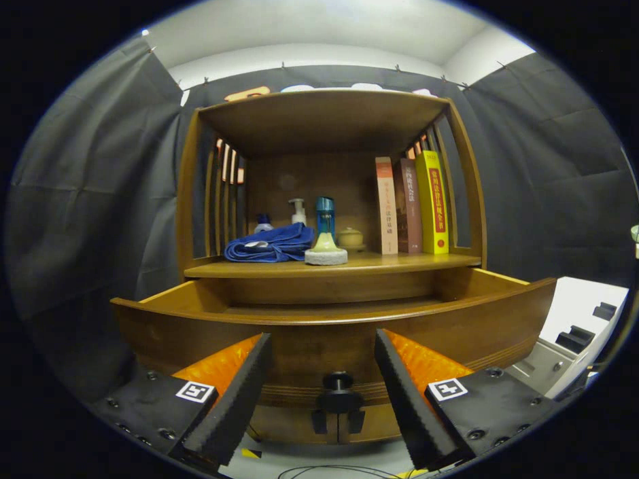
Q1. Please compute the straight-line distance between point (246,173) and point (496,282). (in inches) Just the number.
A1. 30.6

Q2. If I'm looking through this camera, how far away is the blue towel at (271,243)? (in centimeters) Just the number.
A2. 47.7

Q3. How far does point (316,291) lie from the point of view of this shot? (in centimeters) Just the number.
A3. 51.2

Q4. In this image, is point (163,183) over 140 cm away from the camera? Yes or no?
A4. No

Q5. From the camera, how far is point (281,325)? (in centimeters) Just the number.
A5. 16.1

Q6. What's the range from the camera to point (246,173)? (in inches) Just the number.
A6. 28.1

